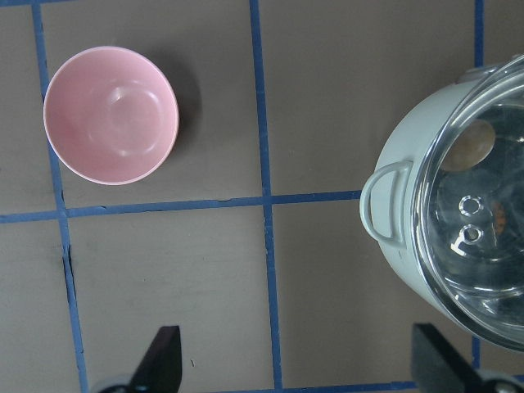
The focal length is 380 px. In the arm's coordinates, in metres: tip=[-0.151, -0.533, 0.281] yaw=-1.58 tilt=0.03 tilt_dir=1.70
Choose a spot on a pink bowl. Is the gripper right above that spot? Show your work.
Pink bowl: at (111, 108)
Going straight down, the gripper lands at: (281, 221)
Gap right in the image ≈ -0.187 m
Gap up in the image ≈ 0.128 m
Image right, in the arm's axes = (cos(yaw), sin(yaw)) = (cos(-1.58), sin(-1.58)) = (-0.009, -1.000)
Image up, in the arm's axes = (-sin(yaw), cos(yaw)) = (1.000, -0.009)
Move = gap right × image right + gap up × image up = -0.187 × (-0.009, -1.000) + 0.128 × (1.000, -0.009) = (0.130, 0.186) m
New position = tip + move = (-0.151, -0.533) + (0.130, 0.186) = (-0.021, -0.347) m
Distance to move = √(0.130² + 0.186²) = 0.227 m
Lined up (within 0.02 m)? 0.227 ≥ 0.02, so no
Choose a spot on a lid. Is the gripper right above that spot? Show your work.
Lid: at (468, 201)
Going straight down, the gripper lands at: (281, 221)
Gap right in the image ≈ 0.194 m
Gap up in the image ≈ 0.027 m
Image right, in the arm's axes = (cos(yaw), sin(yaw)) = (cos(-1.58), sin(-1.58)) = (-0.009, -1.000)
Image up, in the arm's axes = (-sin(yaw), cos(yaw)) = (1.000, -0.009)
Move = gap right × image right + gap up × image up = 0.194 × (-0.009, -1.000) + 0.027 × (1.000, -0.009) = (0.025, -0.194) m
New position = tip + move = (-0.151, -0.533) + (0.025, -0.194) = (-0.126, -0.727) m
Distance to move = √(0.025² + (-0.194)²) = 0.196 m
Lined up (within 0.02 m)? 0.196 ≥ 0.02, so no
